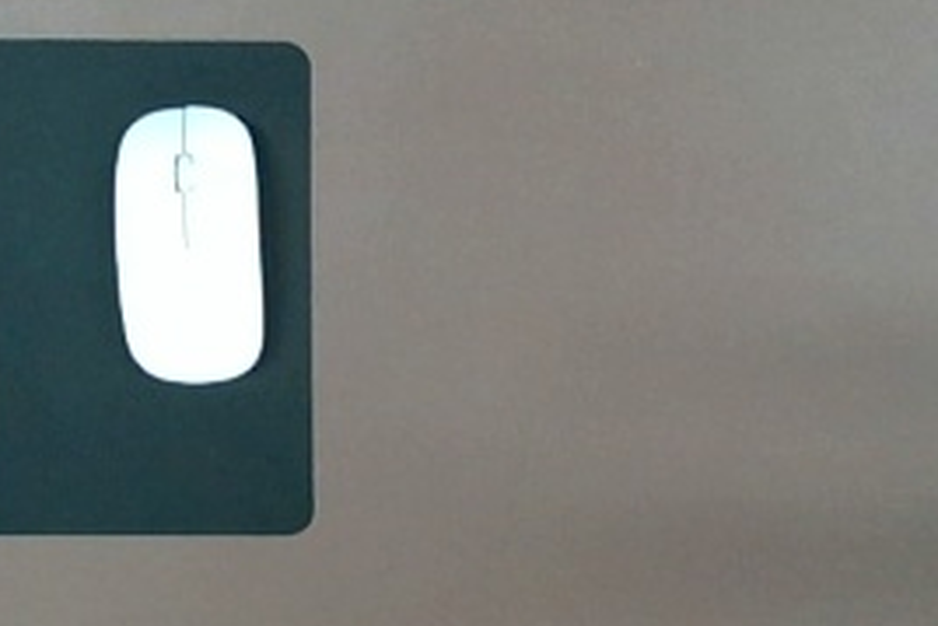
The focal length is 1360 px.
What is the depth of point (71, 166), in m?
0.56
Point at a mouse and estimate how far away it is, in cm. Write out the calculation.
Position in the image: (187, 173)
Endpoints: (181, 106), (195, 382)
Apparent size = sqrt((195 - 181)^2 + (382 - 106)^2) = 276 px
Real size ≈ 11.4 cm
Distance = focal length * real size / apparent size = 1360 * 11.4 / 276 = 56.2 cm
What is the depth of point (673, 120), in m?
0.57
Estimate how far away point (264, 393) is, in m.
0.58
